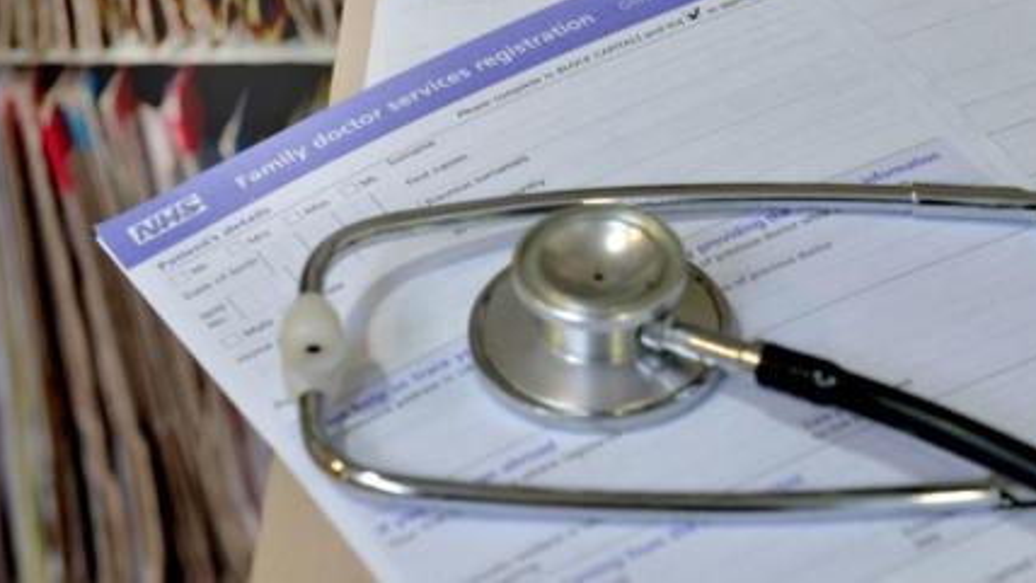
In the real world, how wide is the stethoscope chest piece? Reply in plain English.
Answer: roughly 4.4 cm
